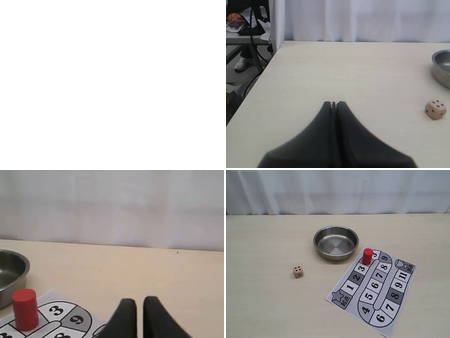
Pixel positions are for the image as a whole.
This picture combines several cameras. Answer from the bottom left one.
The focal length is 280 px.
**Is the spot at pixel (217, 273) farther from the camera than the spot at pixel (91, 229), or is it the other way around?**
The spot at pixel (91, 229).

**Depth of the spot at pixel (6, 262) from the viewer? Don't use digits.**
Fifty-eight centimetres.

**What's the camera's distance to the spot at pixel (123, 190)? Don't use digits.**
Sixty-seven centimetres.

**Can you measure the spot at pixel (6, 262) to the spot at pixel (223, 247)? Don't use digits.**
Fifty-three centimetres.

**i need the depth for the spot at pixel (223, 247)
Don't use digits.**
Seventy-three centimetres.

